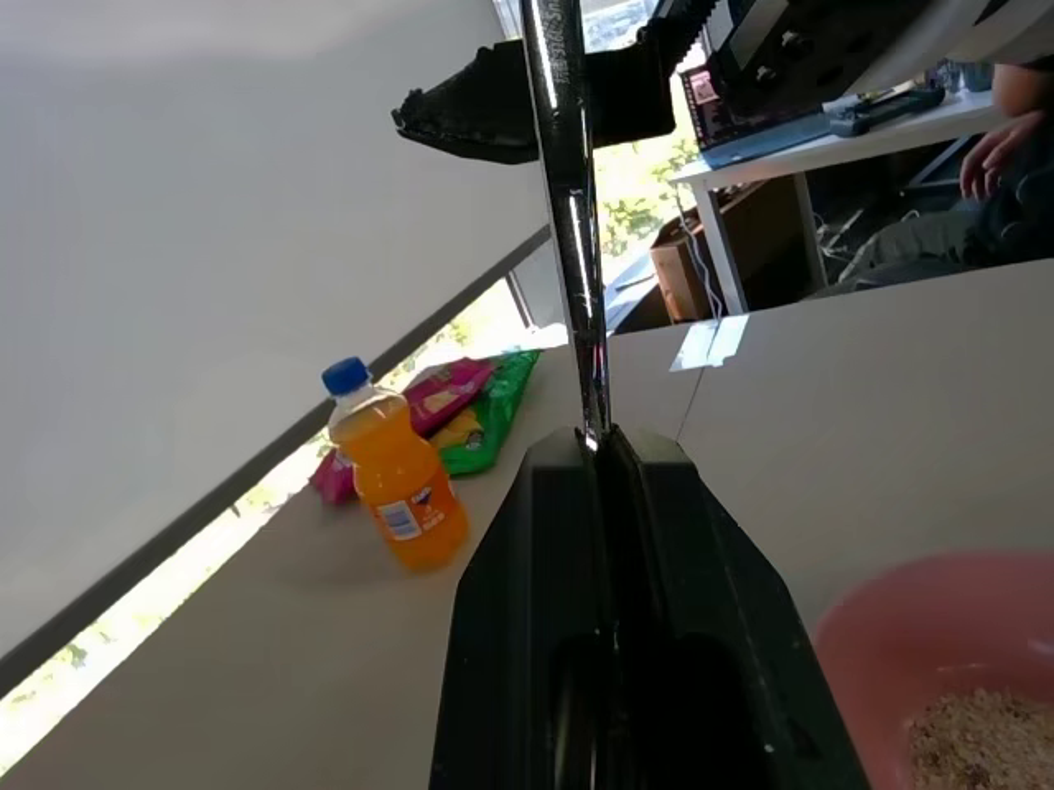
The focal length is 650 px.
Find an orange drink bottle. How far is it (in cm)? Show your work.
Position in the image: (396, 487)
Edge pixels: (354, 482), (430, 444)
Apparent size = sqrt((430 - 354)^2 + (482 - 444)^2) = 85 px
True size ≈ 5.9 cm
Distance from the camera = focal length * true size / apparent size = 650 * 5.9 / 85 = 45.1 cm
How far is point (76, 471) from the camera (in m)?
0.61
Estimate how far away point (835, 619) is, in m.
0.28
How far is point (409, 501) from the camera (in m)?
0.46
